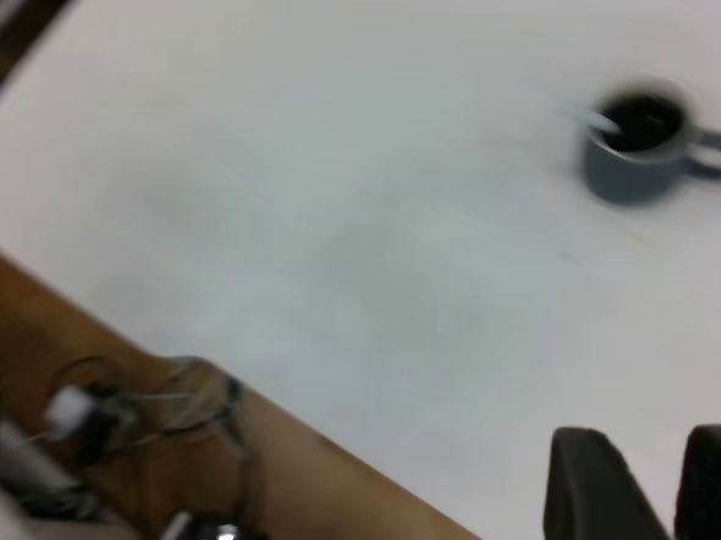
1. Please report the distance between the lens and the point at (295, 240). [centimeters] Tell me briefly.
72.4 centimetres or so.
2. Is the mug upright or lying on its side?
It is upright.
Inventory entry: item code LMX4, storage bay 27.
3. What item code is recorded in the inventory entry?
LMX4
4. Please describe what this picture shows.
A blurry view from above shows a white tabletop with a dark grey mug near the upper right, tangled cables on a brown surface at the lower left, and dark gripper fingers at the lower right.
5. Need to know how much deeper the point at (187, 32) is than the cup @ (633, 174). [centimeters] Tell me briefly.
The point at (187, 32) is farther by 25.8 centimetres.
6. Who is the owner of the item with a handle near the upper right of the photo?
The photo cannot show that.
